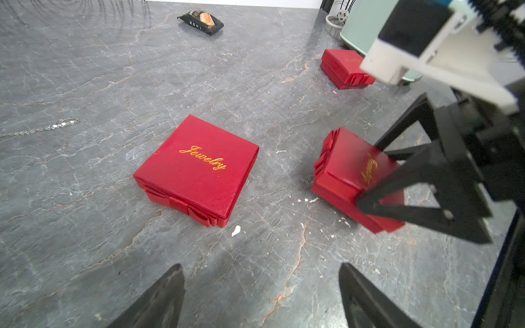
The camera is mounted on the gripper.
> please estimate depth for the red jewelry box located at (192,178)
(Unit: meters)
~0.161 meters
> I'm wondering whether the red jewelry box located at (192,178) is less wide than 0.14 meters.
yep
